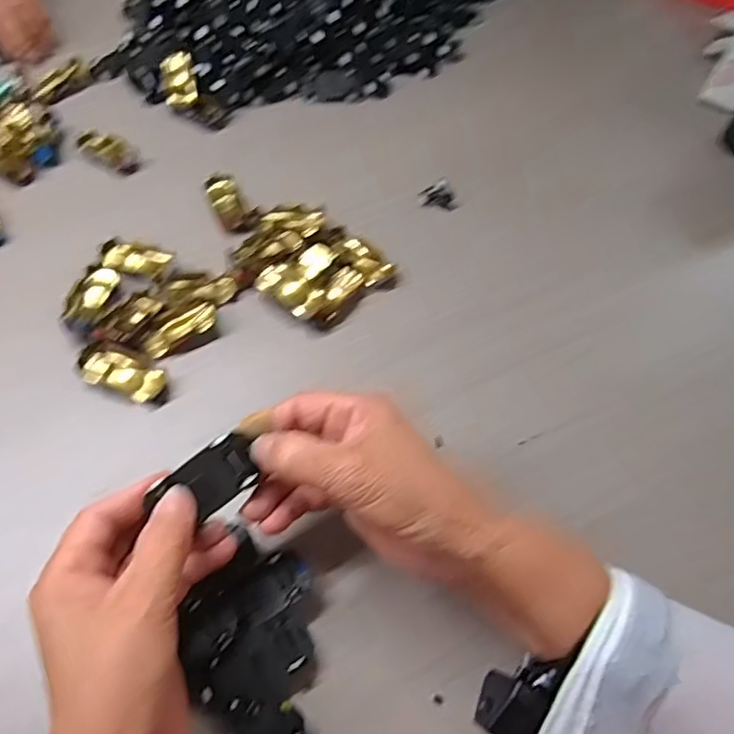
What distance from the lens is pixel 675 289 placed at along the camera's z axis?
1.934 feet

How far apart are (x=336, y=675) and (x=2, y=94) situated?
0.614m

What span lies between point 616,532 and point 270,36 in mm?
697

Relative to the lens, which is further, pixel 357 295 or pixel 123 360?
pixel 357 295

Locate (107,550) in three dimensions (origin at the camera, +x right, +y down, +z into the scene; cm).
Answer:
(-12.5, 8.8, 25.2)

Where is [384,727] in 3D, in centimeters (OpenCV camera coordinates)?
(0.9, 19.9, 29.9)

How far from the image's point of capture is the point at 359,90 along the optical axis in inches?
24.38

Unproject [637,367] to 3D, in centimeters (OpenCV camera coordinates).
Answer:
(29.2, 0.3, 66.4)

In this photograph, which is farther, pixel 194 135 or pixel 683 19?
pixel 683 19

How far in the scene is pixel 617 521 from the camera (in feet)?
2.419

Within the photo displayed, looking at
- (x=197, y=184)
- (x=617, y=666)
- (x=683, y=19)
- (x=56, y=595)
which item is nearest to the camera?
(x=56, y=595)

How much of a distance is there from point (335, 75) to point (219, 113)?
138mm

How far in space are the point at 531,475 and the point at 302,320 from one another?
0.484m

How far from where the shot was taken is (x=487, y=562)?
26.7cm

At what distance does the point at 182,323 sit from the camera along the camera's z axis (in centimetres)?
42.6

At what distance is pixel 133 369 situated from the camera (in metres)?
0.399

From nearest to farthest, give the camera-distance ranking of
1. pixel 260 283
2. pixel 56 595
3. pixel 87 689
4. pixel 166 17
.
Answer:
pixel 87 689 < pixel 56 595 < pixel 260 283 < pixel 166 17

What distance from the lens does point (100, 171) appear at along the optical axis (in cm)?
52.1

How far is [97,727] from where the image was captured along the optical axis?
19.4cm

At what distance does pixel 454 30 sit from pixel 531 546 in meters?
0.648

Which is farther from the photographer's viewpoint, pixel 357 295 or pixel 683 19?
pixel 683 19

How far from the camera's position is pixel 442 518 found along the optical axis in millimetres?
264

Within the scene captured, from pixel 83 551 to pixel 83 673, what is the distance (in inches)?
2.16
